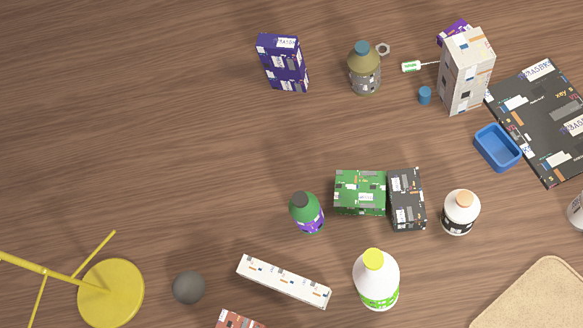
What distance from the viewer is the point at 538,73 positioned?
3.778 ft

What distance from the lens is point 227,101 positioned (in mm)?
1277

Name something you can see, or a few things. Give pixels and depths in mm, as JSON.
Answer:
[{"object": "box", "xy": [360, 192], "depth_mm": 1082}, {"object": "cylinder", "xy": [424, 95], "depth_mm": 1151}, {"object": "bottle", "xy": [376, 279], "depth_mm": 840}]

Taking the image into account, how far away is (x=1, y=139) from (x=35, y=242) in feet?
0.987

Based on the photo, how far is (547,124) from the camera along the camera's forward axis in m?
1.106

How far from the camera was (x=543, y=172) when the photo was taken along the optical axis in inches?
42.19

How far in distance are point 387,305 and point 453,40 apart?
0.505 meters

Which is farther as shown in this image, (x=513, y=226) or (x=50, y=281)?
(x=50, y=281)

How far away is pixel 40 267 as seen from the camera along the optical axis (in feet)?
3.050

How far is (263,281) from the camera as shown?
105.7cm

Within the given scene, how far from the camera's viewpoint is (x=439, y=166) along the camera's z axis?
1.129 meters

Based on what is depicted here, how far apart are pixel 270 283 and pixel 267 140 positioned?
1.082ft

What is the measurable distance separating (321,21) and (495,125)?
48.4 cm

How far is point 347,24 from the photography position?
129.9 centimetres

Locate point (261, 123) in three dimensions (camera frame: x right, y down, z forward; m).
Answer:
(-0.067, -0.092, 1.240)

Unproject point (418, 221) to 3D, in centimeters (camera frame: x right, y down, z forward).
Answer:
(24.1, 10.8, 102.8)

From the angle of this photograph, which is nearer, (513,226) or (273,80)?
(513,226)
